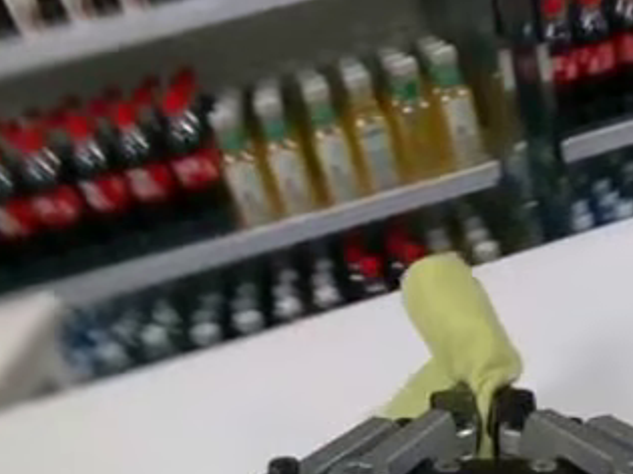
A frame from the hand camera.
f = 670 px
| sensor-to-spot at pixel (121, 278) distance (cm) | 110.4 |
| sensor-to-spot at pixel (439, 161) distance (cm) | 109.2 |
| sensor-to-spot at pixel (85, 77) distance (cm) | 132.7 |
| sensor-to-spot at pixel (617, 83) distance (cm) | 106.4 |
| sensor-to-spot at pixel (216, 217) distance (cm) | 111.6 |
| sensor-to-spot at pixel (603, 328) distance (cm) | 44.8 |
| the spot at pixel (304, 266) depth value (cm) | 130.4 |
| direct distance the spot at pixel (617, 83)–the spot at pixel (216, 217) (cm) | 71.2 |
